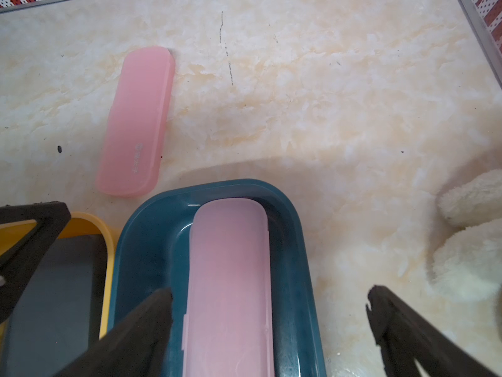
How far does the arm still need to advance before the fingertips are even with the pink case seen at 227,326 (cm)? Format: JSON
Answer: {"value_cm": 5.5}
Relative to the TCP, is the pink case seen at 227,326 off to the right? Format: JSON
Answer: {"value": false}
